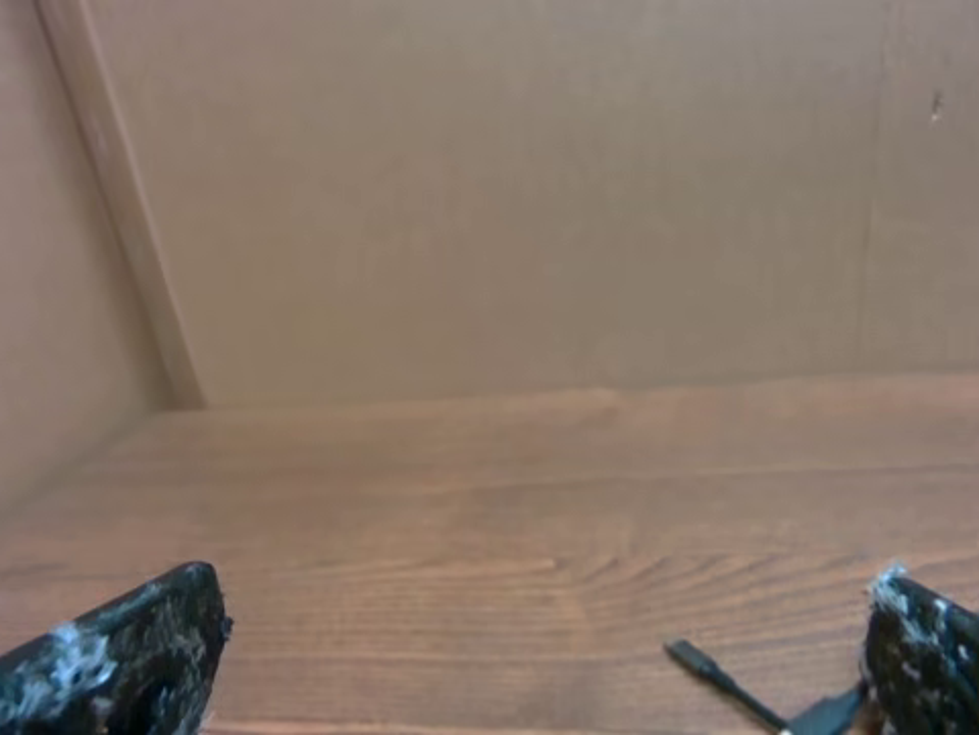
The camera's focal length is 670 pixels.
* **shift to point the gripper at the plug near (704, 670):** Right by 73 millimeters, down by 199 millimeters
